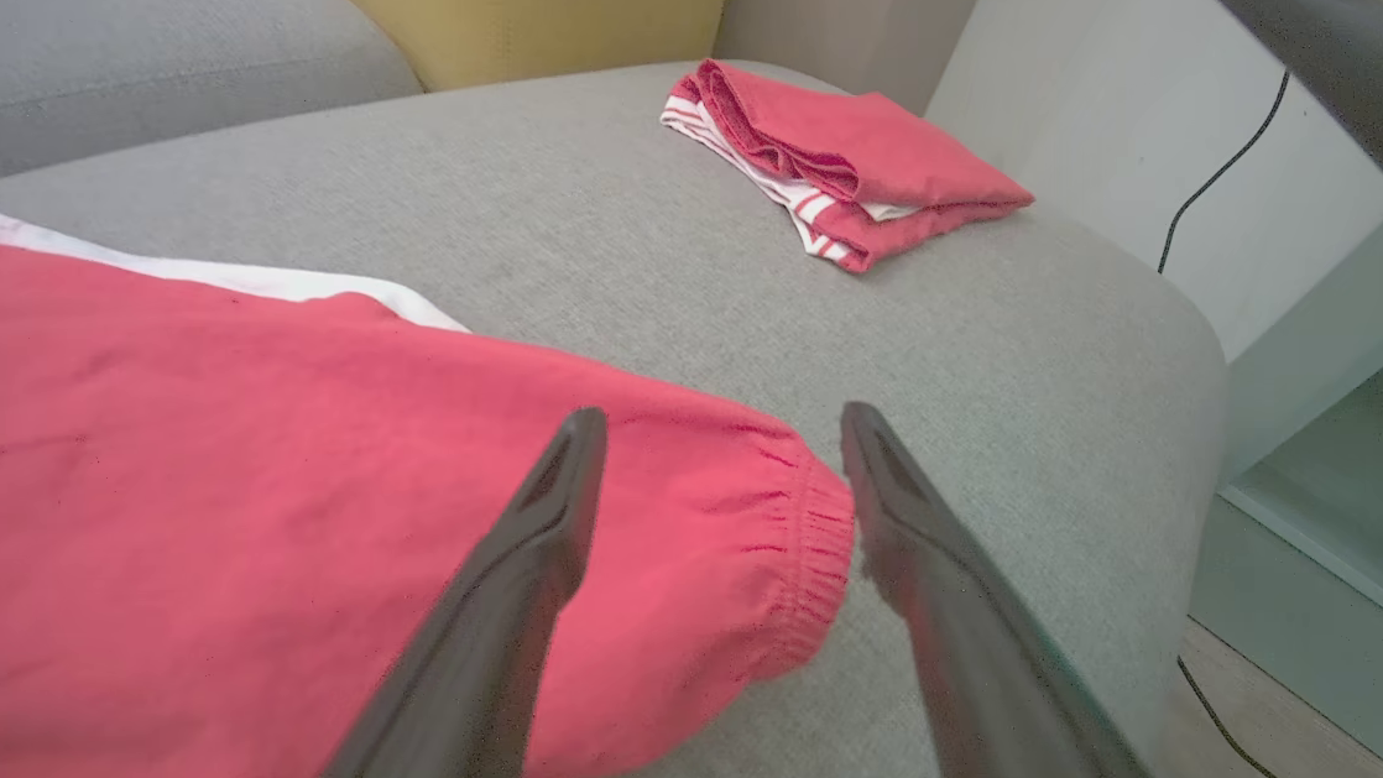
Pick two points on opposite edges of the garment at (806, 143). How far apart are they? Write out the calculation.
Real span: about 17.2 cm
Edges: (699, 67), (935, 234)
Apparent span = sqrt((935 - 699)^2 + (234 - 67)^2) = 289 px
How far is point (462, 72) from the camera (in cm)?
53.5
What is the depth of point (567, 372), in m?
0.16
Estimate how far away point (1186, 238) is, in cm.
75.0
